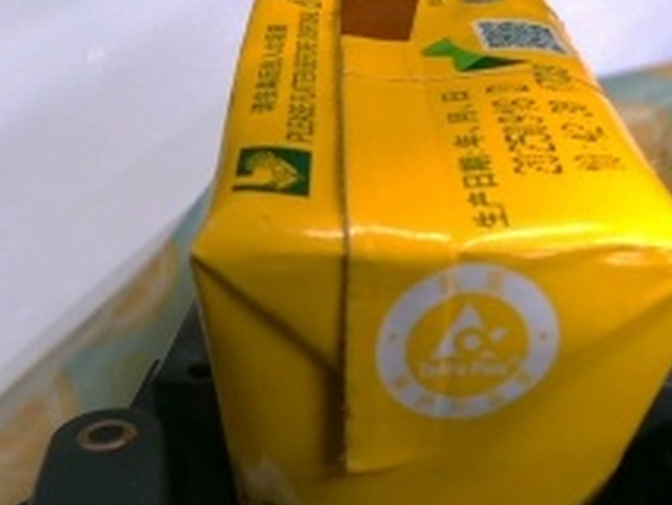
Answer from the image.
Q1. Work out how far the yellow rectangular cardboard drink carton seen at [446, 269] is from the camera's viewpoint. Give it in inches.
A1. 2.1in

Q2. In this picture, how far from the camera is point [74, 487] in inches?
A2. 2.5in

Q3. Order point [159, 187] and point [578, 342] by distance to the camera: which is closest?
A3. Point [578, 342]

Q4. distance camera point [23, 291]
Give it in inches.
A4. 8.2in

Q5. Looking at this photo, is point [269, 80] or point [83, 402] farther from where the picture was taken?
A5. Point [83, 402]

